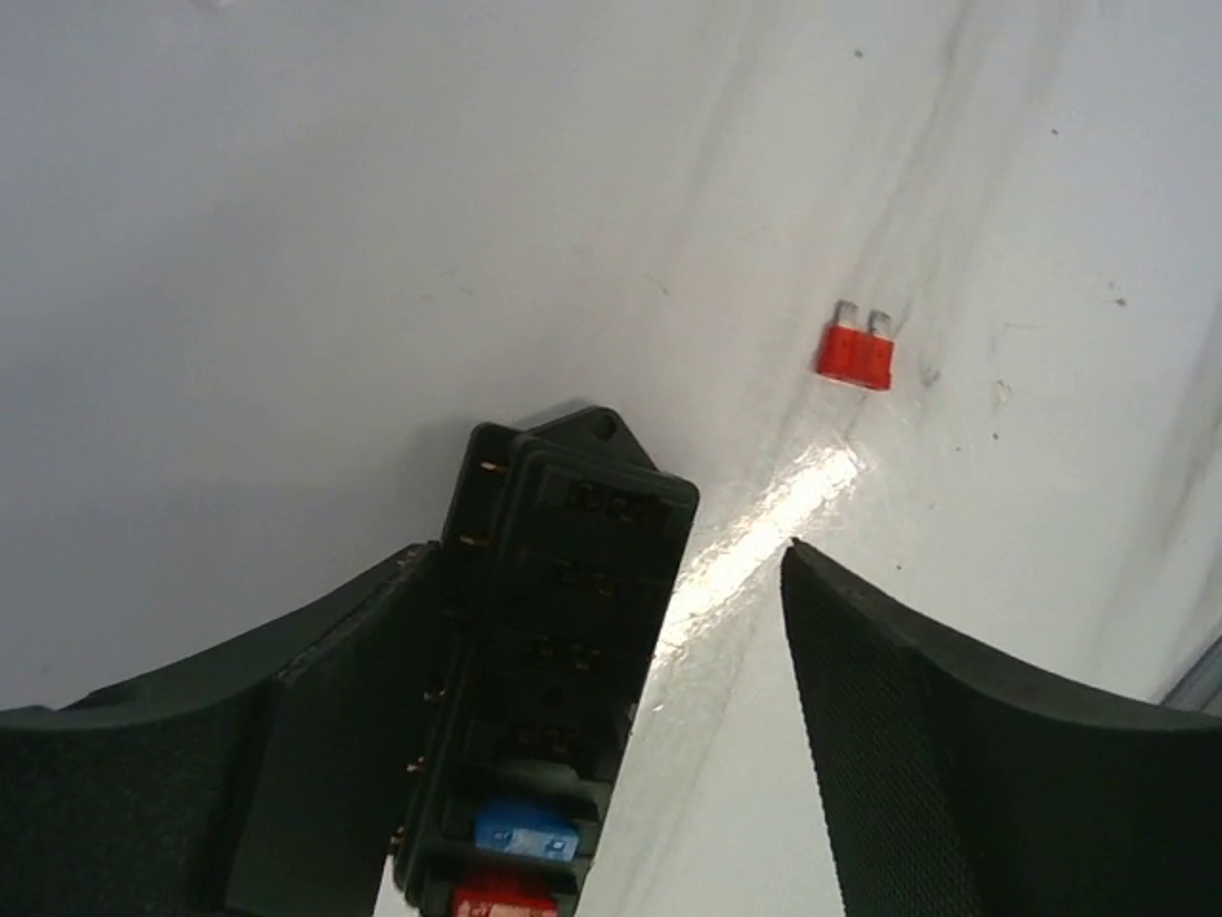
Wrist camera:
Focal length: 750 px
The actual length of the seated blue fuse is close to 1.9 centimeters.
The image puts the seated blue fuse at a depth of 13.4 centimeters.
